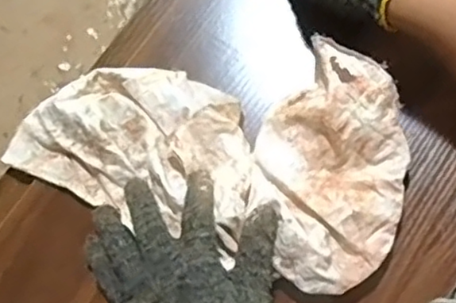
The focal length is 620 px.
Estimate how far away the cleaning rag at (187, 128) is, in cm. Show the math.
Endpoints: (35, 107), (391, 251)
Real span ≈ 29.8 cm
Span in the image = √((391 − 35)² + (251 − 107)²) = 384 px
Depth = focal length × real span / span in the image = 620 × 29.8 / 384 = 48.1 cm
